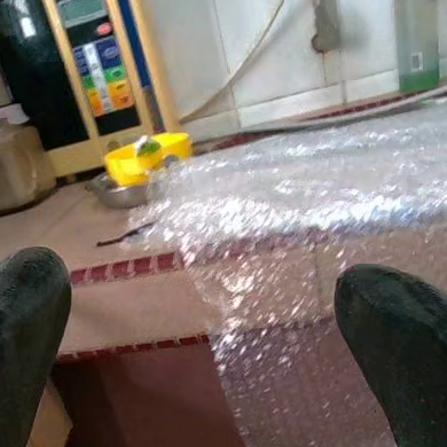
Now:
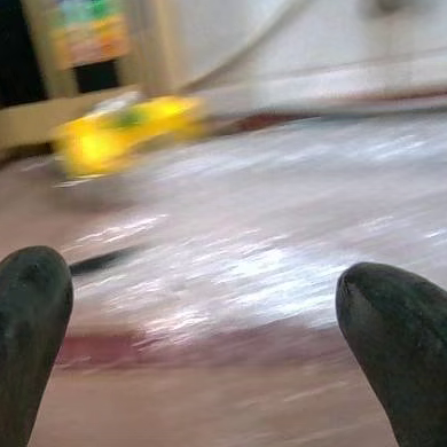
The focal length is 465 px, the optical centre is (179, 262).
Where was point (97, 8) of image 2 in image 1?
[112, 75]
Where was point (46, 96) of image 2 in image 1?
[78, 140]
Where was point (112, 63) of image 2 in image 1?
[124, 111]
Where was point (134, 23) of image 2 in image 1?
[137, 82]
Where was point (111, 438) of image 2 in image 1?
[153, 315]
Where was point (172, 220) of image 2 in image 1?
[175, 201]
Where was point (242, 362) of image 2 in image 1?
[214, 257]
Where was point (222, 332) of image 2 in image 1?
[203, 244]
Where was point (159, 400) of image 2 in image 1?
[176, 285]
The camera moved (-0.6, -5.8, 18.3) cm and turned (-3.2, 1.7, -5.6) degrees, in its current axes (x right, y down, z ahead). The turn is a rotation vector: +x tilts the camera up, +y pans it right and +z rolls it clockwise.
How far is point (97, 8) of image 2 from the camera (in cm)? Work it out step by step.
In image 1: (112, 75)
Lens distortion: small
With the camera's turn undone = (112, 75) rotated by (3.2, -1.7, 5.6) degrees = (116, 37)
Disparity in y = 37 − 8 = 29 px
Pixels from centre = 37 − 262 = -225 px
Depth = (focal length × move down − pixels from centre × move ahead) ÷ disparity = (465 × (-5.8) − (-225) × 18.3) ÷ 29 = (-2697 − (-4117.5)) ÷ 29 = 1420.5 ÷ 29 = 49.0 cm
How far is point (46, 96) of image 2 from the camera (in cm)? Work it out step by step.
In image 1: (78, 140)
Lens distortion: small
With the camera's turn undone = (78, 140) rotated by (3.2, -1.7, 5.6) degrees = (76, 101)
Disparity in x = 76 − 46 = 30 px
Pixels from centre = 76 − 179 = -103 px
Depth = (focal length × move right − pixels from centre × move ahead) ÷ disparity = (465 × (-0.6) − (-103) × 18.3) ÷ 30 = (-279 − (-1884.9)) ÷ 30 = 1605.9 ÷ 30 = 53.5 cm
